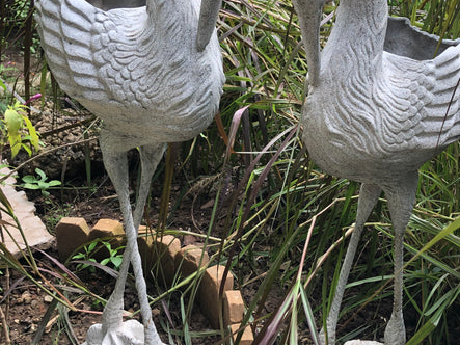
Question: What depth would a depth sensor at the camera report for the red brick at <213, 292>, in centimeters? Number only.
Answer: 202

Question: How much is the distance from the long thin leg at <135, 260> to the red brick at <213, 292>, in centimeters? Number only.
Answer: 30

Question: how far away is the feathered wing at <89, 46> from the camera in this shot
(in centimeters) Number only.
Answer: 158

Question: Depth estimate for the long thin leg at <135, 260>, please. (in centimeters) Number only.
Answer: 175

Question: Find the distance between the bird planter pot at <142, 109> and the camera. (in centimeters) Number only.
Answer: 158

